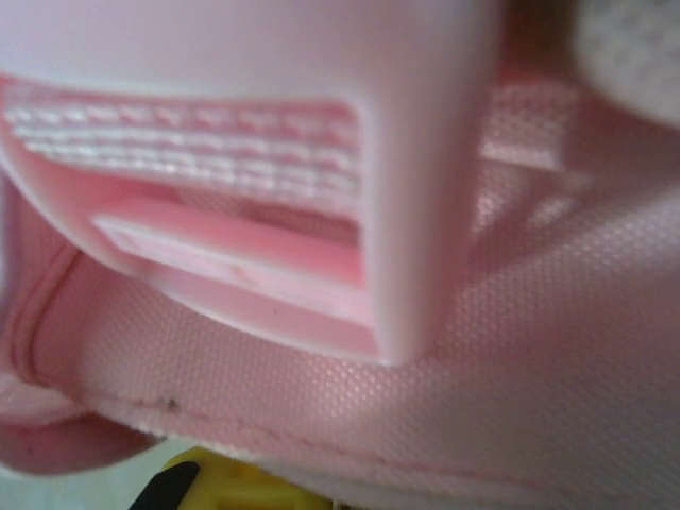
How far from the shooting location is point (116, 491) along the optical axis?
0.099m

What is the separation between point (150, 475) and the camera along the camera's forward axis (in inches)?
3.91

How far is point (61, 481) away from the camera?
4.01 inches

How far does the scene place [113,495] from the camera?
99 millimetres

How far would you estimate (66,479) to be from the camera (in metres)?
0.102
